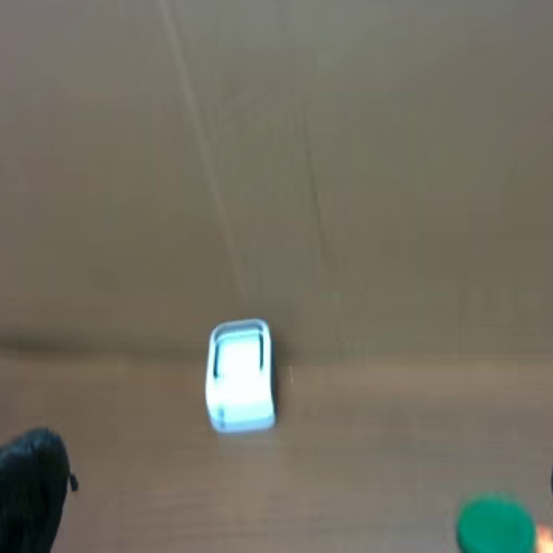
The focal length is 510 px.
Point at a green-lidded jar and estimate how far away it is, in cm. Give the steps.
Location: (496, 528)
Edges: (457, 524), (533, 524)
Apparent span = 533 - 457 = 76 px
Actual span ≈ 6.4 cm
Distance from the camera = focal length × actual span / apparent span = 510 × 6.4 / 76 = 42.9 cm
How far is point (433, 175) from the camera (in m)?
0.607
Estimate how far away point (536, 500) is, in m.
0.533
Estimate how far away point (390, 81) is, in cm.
56.3
